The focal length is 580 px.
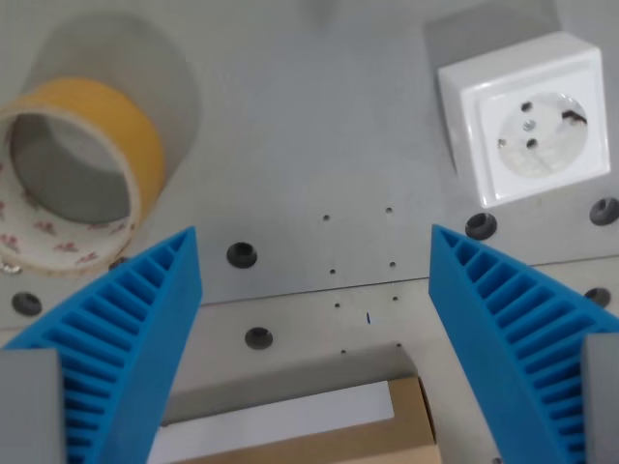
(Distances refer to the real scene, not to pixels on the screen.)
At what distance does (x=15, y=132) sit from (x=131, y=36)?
0.083 metres

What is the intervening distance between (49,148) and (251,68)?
117 millimetres

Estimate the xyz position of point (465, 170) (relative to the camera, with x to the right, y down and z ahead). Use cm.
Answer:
(7.7, -3.4, 29.7)

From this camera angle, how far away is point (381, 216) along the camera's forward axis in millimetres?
336

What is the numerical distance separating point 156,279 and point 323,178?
0.200 metres

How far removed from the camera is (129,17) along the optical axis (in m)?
0.285

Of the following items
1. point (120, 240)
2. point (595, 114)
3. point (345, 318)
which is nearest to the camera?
point (595, 114)

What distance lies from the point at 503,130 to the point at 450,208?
69mm

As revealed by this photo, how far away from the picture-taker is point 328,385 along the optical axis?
39.1cm

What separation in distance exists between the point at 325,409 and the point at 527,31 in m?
0.249

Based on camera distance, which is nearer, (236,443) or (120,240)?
(120,240)

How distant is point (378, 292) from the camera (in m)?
0.359

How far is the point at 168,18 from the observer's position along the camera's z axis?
0.936 feet

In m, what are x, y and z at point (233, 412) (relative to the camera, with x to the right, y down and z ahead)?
(-0.053, 0.118, 0.396)

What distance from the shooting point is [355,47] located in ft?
0.962

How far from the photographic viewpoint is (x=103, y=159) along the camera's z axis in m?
0.317

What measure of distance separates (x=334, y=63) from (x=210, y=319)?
0.568 ft

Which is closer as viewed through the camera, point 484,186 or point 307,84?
point 484,186

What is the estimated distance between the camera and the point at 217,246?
34.3 centimetres

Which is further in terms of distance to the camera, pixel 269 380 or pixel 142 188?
pixel 269 380

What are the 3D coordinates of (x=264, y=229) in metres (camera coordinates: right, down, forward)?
(-0.028, -0.005, 0.339)

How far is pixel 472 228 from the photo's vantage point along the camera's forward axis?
0.348 meters

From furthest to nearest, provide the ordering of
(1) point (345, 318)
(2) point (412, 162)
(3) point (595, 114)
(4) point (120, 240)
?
(1) point (345, 318) → (2) point (412, 162) → (4) point (120, 240) → (3) point (595, 114)
